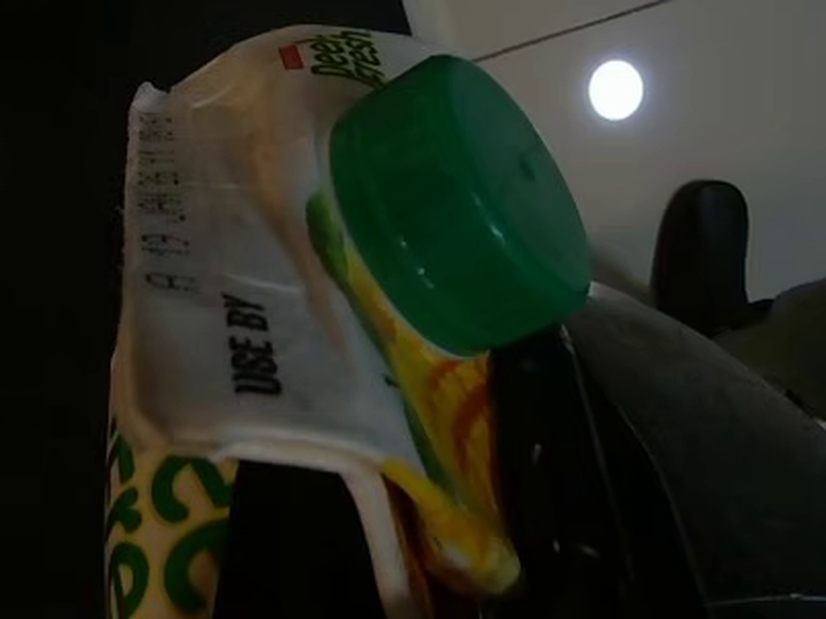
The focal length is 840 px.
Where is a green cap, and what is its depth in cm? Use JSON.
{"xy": [460, 214], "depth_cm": 6.8}
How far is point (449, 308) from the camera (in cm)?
7.2
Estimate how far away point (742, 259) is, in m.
0.622
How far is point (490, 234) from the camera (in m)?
0.068
